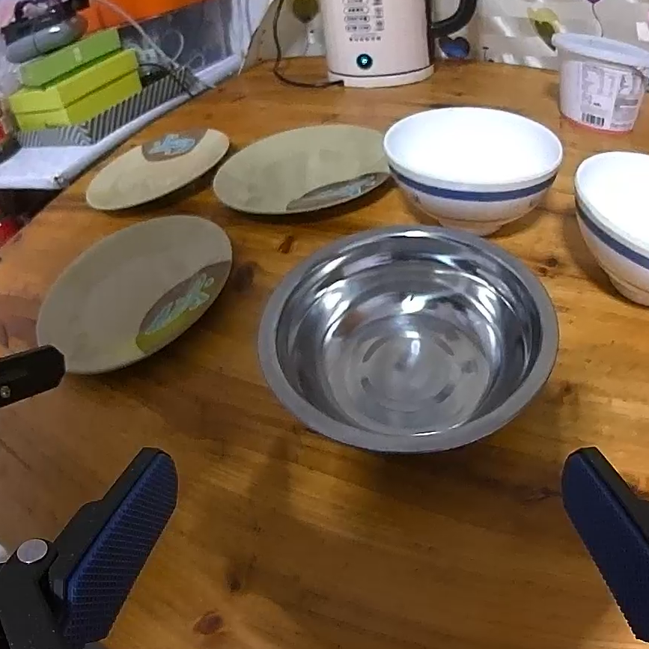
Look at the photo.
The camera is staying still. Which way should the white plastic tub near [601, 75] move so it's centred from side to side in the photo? Left
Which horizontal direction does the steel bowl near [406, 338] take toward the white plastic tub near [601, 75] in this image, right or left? Right
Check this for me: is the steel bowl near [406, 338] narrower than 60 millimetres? Nope
